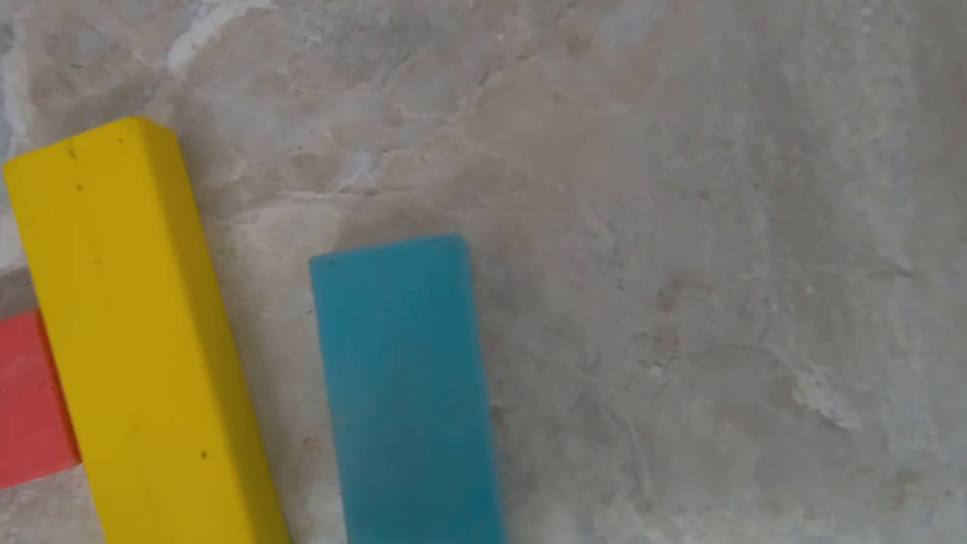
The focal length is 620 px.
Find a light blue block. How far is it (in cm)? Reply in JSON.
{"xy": [392, 295], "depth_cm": 11.7}
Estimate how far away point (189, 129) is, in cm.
13.5
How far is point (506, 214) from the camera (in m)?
0.13
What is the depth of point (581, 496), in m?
0.13
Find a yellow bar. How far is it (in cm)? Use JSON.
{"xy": [141, 341], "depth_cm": 12.1}
